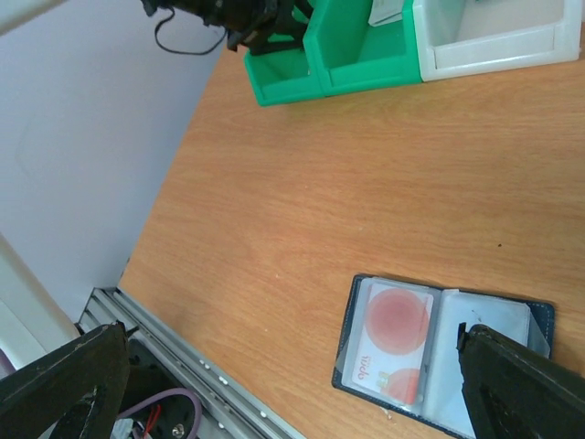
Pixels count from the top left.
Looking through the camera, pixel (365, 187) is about 38 cm away.
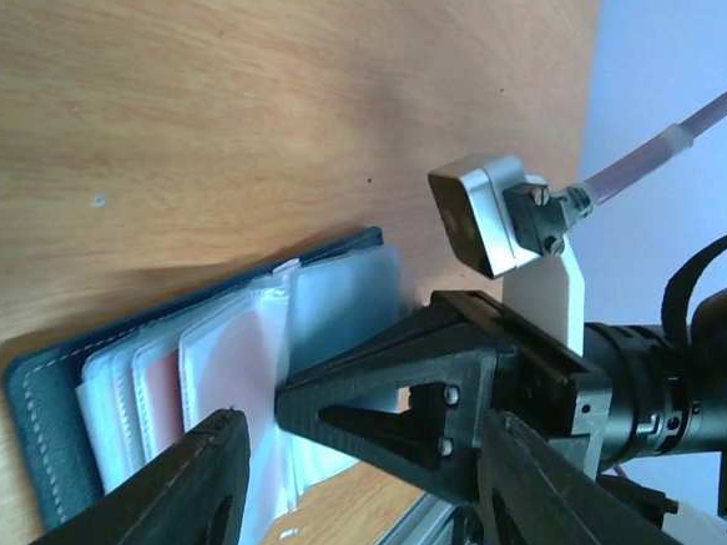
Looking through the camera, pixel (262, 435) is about 17 cm away.
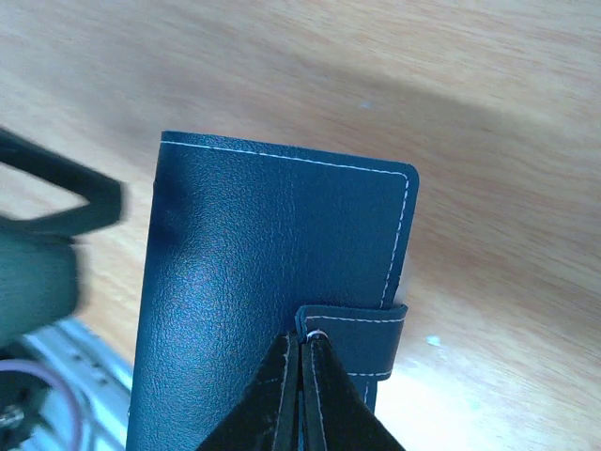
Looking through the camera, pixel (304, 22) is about 20 cm away.
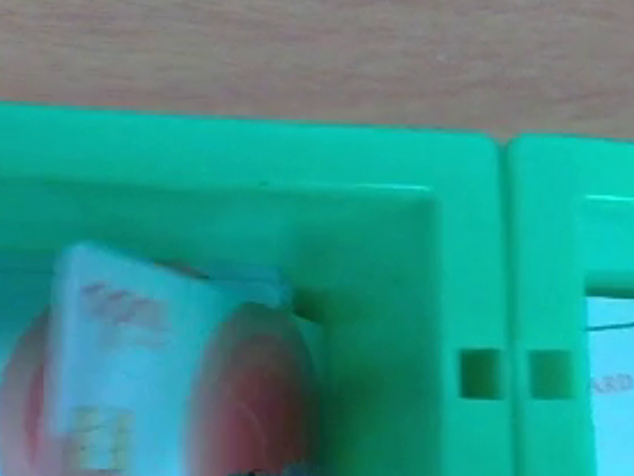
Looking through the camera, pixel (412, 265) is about 14 cm away.
